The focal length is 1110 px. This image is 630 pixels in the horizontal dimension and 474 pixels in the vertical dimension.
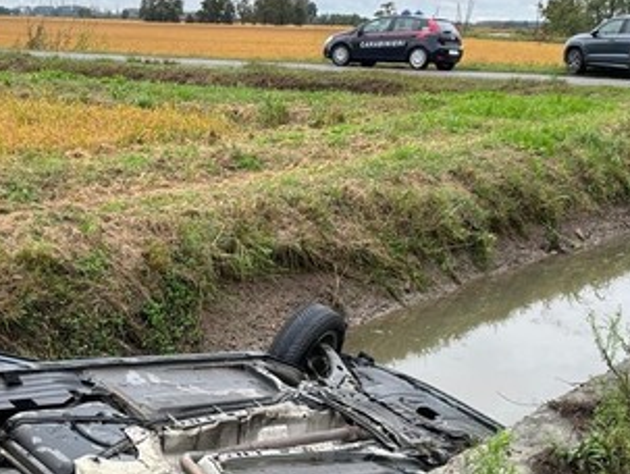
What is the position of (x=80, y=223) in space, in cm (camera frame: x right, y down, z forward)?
(-183, -11, 860)

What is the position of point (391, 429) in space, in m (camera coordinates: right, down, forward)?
(0.37, 0.93, 5.37)

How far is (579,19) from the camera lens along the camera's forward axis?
213ft

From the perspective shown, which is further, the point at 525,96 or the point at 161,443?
the point at 525,96

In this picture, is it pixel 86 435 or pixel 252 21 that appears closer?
pixel 86 435

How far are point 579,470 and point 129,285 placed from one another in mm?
4209

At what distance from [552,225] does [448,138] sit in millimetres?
2384

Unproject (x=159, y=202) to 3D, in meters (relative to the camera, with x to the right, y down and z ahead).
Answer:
(-1.38, -0.31, 9.86)

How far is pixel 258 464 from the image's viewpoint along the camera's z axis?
4707mm

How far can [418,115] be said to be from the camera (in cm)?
1767

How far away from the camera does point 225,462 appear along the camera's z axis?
457cm

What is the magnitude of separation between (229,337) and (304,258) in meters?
1.45

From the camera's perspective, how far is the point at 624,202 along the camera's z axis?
15.2 meters

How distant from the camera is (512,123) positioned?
16.8m

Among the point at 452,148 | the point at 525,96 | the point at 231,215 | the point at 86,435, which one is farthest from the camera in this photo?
the point at 525,96

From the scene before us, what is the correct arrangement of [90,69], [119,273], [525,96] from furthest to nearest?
[90,69]
[525,96]
[119,273]

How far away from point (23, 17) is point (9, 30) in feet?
65.0

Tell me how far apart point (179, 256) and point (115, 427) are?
4.27 metres

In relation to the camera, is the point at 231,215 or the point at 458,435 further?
the point at 231,215

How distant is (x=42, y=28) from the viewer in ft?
121

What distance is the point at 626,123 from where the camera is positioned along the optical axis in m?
17.0

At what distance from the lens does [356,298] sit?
1039 cm

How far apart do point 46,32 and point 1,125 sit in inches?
987
